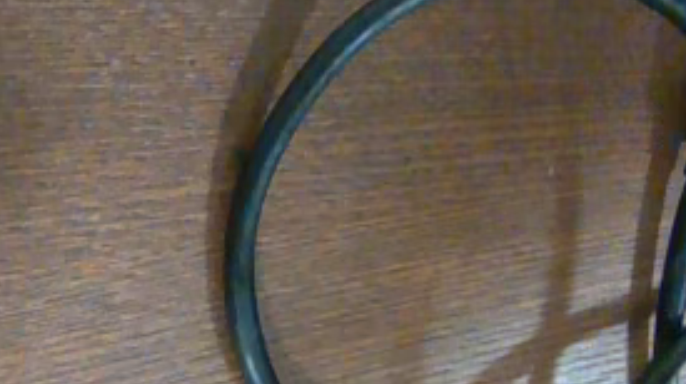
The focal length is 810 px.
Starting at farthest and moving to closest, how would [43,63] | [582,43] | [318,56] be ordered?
[582,43] → [318,56] → [43,63]

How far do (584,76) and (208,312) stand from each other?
0.10 metres

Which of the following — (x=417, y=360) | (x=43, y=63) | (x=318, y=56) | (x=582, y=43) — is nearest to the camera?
(x=43, y=63)

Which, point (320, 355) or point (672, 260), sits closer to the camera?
point (320, 355)

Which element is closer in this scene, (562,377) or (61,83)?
(61,83)

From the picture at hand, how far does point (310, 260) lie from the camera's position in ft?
0.53

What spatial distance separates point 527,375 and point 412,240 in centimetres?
4.5

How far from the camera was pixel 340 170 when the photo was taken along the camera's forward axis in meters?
0.16

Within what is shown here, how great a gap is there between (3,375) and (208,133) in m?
0.06

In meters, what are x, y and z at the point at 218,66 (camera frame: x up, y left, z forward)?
(0.023, 0.023, 0.149)

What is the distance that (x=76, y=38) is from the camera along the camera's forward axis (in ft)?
0.44

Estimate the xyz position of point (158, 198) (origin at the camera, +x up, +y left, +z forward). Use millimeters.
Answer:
(-1, 33, 143)

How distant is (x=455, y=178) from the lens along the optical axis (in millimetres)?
178

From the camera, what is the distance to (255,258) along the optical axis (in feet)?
0.49

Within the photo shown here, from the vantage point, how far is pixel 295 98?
150 mm

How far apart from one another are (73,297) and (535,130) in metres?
0.11

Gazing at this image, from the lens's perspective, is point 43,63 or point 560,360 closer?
point 43,63

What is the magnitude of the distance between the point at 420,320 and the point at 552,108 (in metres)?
0.06

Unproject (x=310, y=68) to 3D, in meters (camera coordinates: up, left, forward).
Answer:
(0.022, 0.007, 0.153)

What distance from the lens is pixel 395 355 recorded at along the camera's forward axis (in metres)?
0.17

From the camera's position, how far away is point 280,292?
6.18 inches

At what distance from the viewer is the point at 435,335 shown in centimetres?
17.7

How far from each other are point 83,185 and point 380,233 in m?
0.06
